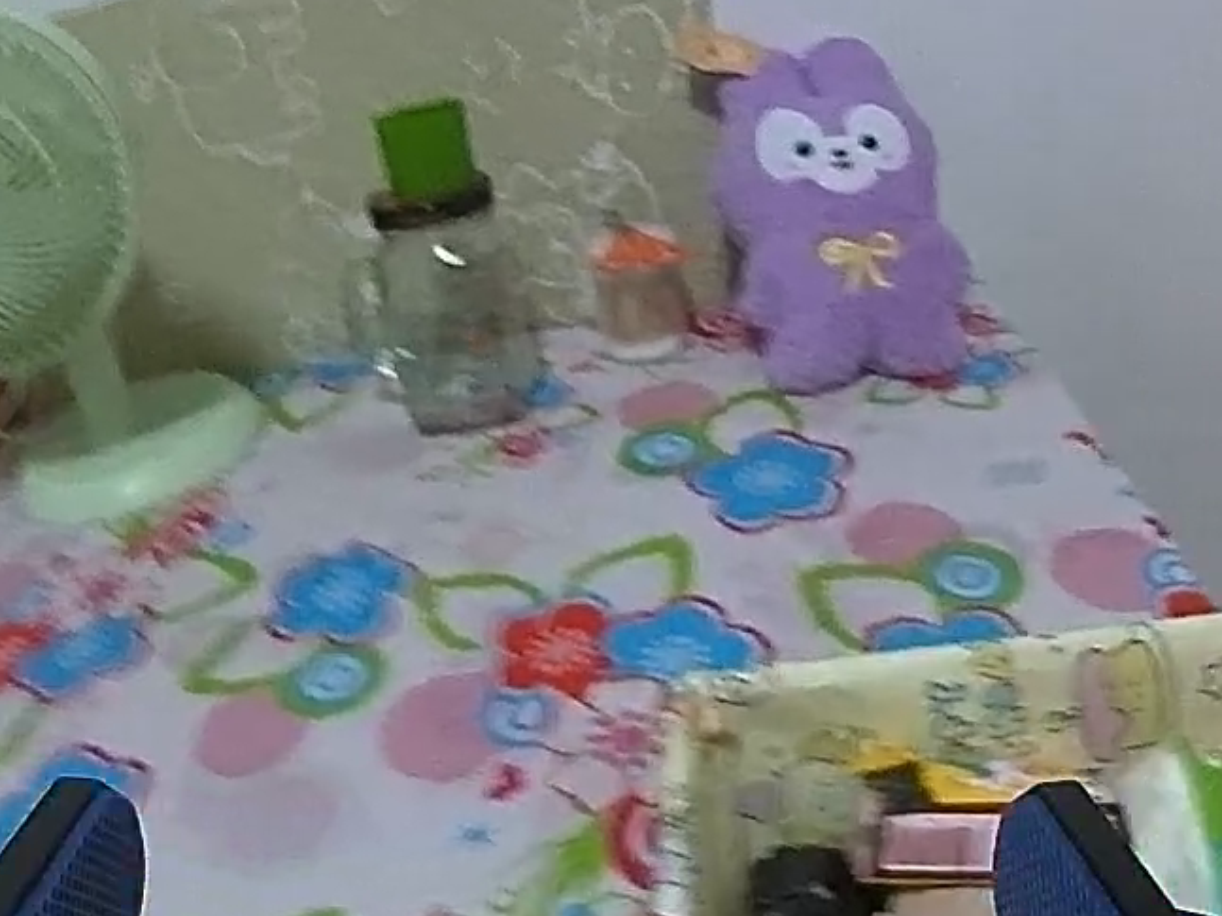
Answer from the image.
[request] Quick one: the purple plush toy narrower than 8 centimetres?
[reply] no
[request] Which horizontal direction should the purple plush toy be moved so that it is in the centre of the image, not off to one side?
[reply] left
